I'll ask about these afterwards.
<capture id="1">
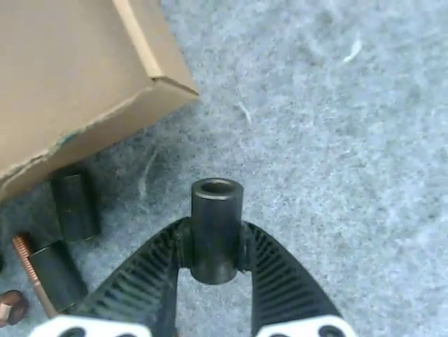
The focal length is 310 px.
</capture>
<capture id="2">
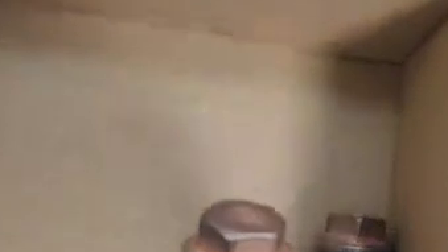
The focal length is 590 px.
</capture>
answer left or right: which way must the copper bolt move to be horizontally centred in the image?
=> left
